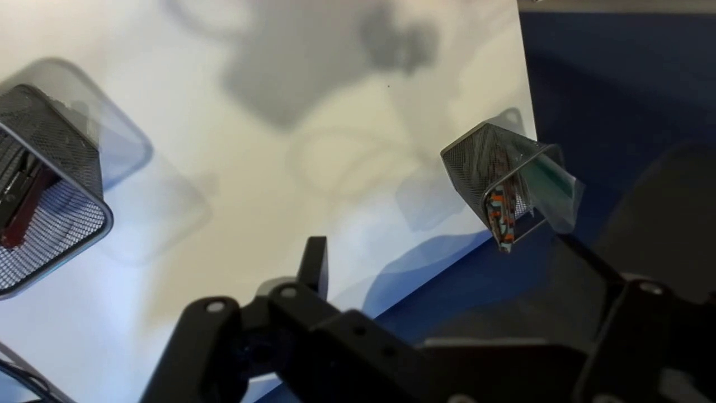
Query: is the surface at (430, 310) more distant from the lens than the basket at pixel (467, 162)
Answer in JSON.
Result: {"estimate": true}
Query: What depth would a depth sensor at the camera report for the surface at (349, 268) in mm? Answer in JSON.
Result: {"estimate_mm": 516}
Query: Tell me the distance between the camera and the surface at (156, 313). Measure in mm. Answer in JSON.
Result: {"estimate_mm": 437}
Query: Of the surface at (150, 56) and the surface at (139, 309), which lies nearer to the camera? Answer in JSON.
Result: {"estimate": "surface at (150, 56)"}
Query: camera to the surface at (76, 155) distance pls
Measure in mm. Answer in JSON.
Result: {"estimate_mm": 295}
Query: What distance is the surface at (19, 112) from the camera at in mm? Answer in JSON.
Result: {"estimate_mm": 285}
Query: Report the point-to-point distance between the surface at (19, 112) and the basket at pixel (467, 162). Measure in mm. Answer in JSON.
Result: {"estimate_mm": 388}
